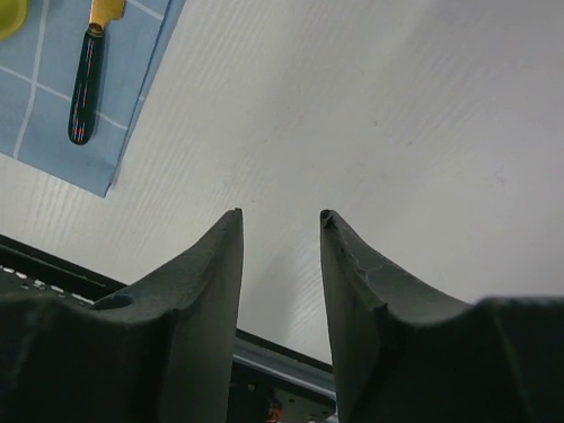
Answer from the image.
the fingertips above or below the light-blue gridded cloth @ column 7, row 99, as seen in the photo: Below.
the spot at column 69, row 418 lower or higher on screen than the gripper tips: Lower.
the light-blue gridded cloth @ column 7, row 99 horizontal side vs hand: Left.
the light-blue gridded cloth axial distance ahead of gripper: 130 millimeters.
